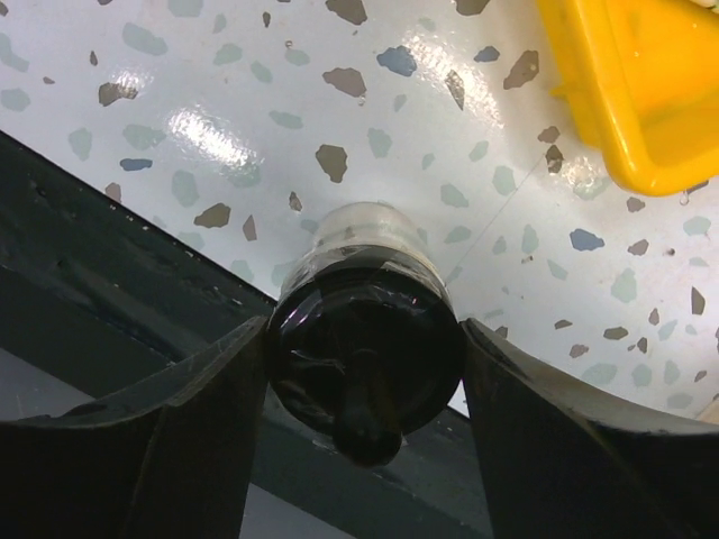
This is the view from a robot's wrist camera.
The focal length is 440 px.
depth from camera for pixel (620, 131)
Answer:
16 cm
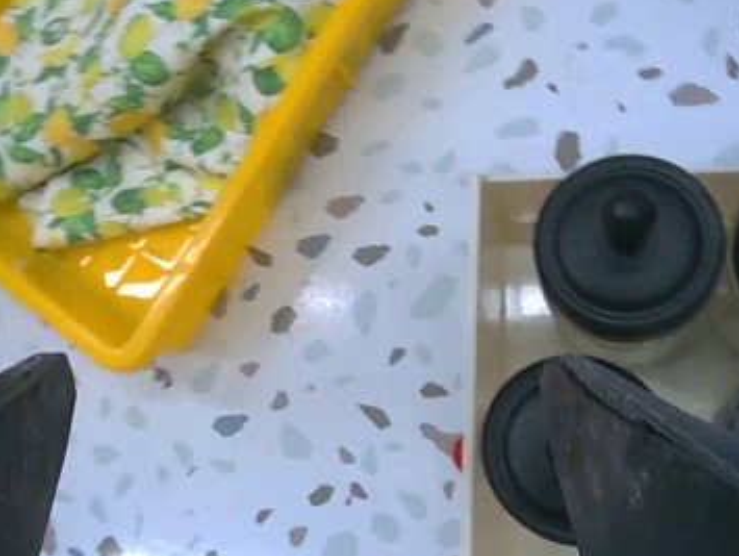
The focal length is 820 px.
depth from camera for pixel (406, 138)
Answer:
43 cm
